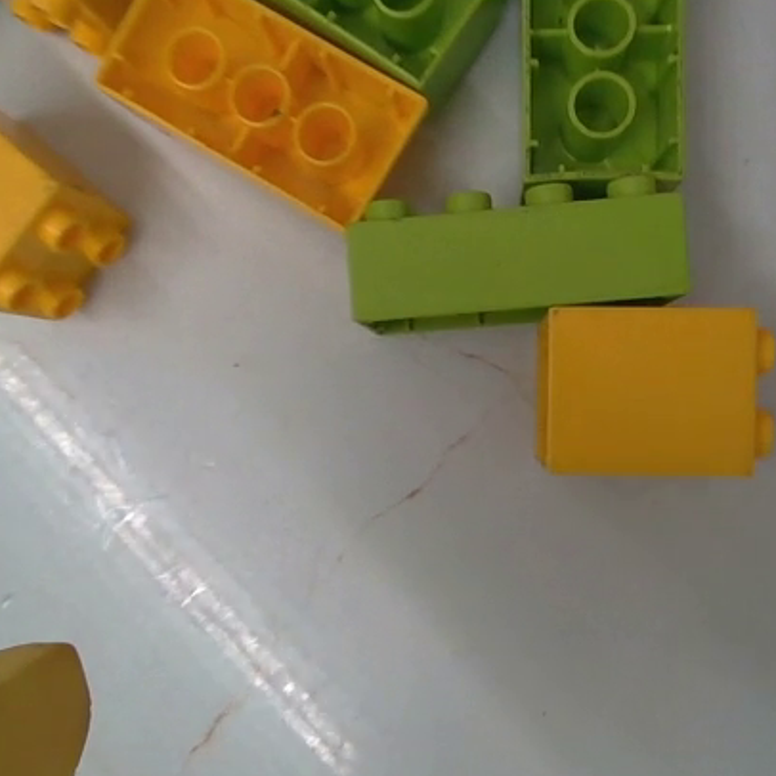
- If y counts upward from the bottom of the image, does min(y of the green lego at <465, 266>, y of the orange-yellow lego at <201, 60>) equal the y of the green lego at <465, 266>? Return JSON.
- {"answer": "yes"}
- On a centred gripper, which side is a bumper pad against the orange-yellow lego at <201, 60> least needed, left or right? Return JSON.
- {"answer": "right"}
- If some code reports x(the green lego at <465, 266>) > x(the orange-yellow lego at <201, 60>) for this photo, which way across the image, right or left, does its x-axis run? Return JSON.
- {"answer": "right"}
